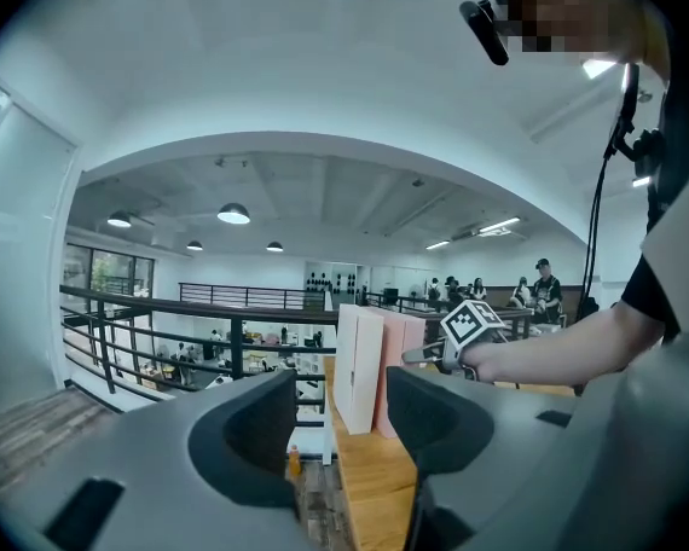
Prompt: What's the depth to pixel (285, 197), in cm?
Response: About 459.8cm

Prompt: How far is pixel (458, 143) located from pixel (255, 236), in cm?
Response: About 634.1cm

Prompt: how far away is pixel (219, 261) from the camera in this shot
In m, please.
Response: About 6.048m

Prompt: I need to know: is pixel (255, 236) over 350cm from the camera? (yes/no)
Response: Yes

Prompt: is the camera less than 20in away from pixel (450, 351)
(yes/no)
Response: Yes

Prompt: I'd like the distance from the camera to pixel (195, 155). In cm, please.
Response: About 104.1cm

